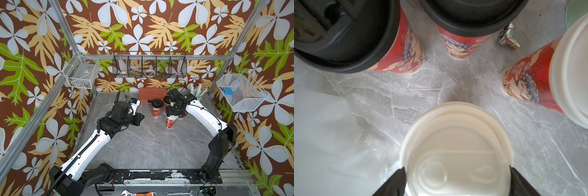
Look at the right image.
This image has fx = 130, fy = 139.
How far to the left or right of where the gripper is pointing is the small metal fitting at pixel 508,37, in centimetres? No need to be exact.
Roughly 10 cm right.

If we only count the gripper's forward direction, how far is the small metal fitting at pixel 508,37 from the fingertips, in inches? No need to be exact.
About 8 in, forward only.

